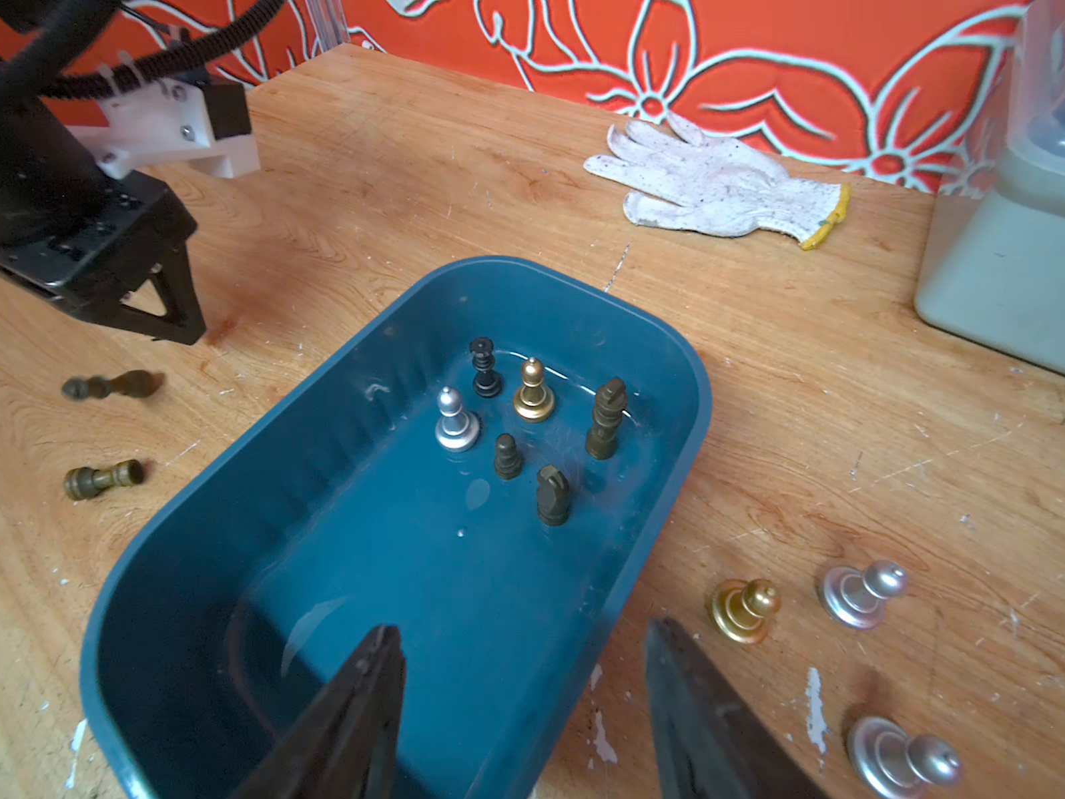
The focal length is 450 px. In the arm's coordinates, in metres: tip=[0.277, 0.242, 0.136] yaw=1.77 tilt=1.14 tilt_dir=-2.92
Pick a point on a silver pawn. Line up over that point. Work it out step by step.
Silver pawn: pixel (459, 424)
Going straight down, the gripper lands at: (536, 710)
Error right in the picture ≈ -0.042 m
Error up in the picture ≈ 0.124 m
Picture right, in the arm's axes = (cos(yaw), sin(yaw)) = (cos(1.77), sin(1.77)) = (-0.198, 0.980)
Picture up, in the arm's axes = (-sin(yaw), cos(yaw)) = (-0.980, -0.198)
Move = error right × picture right + error up × picture up = -0.042 × (-0.198, 0.980) + 0.124 × (-0.980, -0.198) = (-0.113, -0.066) m
Goal = tip + move = (0.277, 0.242) + (-0.113, -0.066) = (0.164, 0.176) m
Distance to move = √((-0.113)² + (-0.066)²) = 0.131 m
Lined up before moving (within 0.02 m)? 0.131 ≥ 0.02, so no
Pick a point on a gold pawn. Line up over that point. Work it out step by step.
Gold pawn: pixel (744, 605)
Going straight down, the gripper lands at: (536, 710)
Error right in the picture ≈ 0.086 m
Error up in the picture ≈ 0.032 m
Picture right, in the arm's axes = (cos(yaw), sin(yaw)) = (cos(1.77), sin(1.77)) = (-0.198, 0.980)
Picture up, in the arm's axes = (-sin(yaw), cos(yaw)) = (-0.980, -0.198)
Move = error right × picture right + error up × picture up = 0.086 × (-0.198, 0.980) + 0.032 × (-0.980, -0.198) = (-0.048, 0.078) m
Goal = tip + move = (0.277, 0.242) + (-0.048, 0.078) = (0.229, 0.320) m
Distance to move = √((-0.048)² + 0.078²) = 0.092 m
Lined up before moving (within 0.02 m)? 0.092 ≥ 0.02, so no
